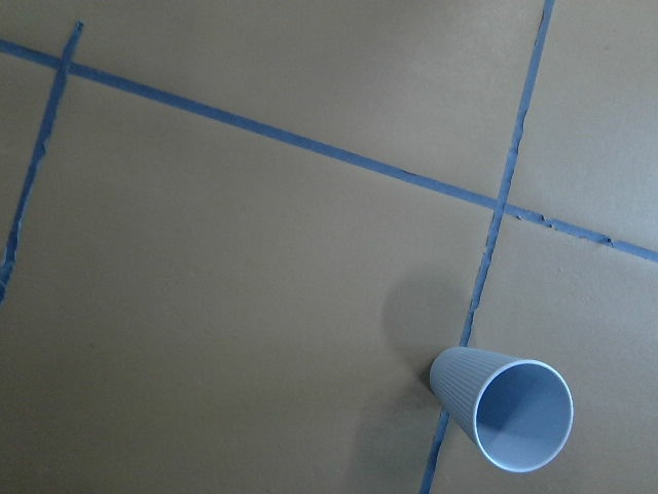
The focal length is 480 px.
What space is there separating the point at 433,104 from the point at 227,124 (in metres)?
0.19

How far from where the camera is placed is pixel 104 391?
1.295ft

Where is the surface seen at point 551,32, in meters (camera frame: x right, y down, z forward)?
(0.219, -0.215, 0.471)

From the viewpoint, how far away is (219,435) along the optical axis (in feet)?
1.36

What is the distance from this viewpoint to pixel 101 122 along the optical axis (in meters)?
0.39

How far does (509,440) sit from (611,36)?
41.0cm

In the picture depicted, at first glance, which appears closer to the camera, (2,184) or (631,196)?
(2,184)

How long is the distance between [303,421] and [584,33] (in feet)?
1.53

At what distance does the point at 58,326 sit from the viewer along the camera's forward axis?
15.25 inches

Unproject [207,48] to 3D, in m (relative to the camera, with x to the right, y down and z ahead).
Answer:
(-0.104, -0.171, 0.407)

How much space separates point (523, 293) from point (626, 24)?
0.30m

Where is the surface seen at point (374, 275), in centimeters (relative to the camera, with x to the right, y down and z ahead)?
(4.2, 2.3, 43.9)

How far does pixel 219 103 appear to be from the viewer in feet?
1.34

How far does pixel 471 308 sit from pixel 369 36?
0.27m

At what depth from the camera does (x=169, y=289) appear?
1.325 feet

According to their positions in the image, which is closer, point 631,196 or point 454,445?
point 454,445

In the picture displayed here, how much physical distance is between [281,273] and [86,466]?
22.5 centimetres

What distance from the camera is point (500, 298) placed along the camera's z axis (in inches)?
18.28

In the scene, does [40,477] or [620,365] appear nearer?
[40,477]

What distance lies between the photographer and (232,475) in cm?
41.6

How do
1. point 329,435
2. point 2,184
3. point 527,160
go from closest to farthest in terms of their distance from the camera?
point 2,184 → point 329,435 → point 527,160

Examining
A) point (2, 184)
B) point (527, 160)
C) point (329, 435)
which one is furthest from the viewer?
point (527, 160)

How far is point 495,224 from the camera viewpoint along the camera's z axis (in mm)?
462
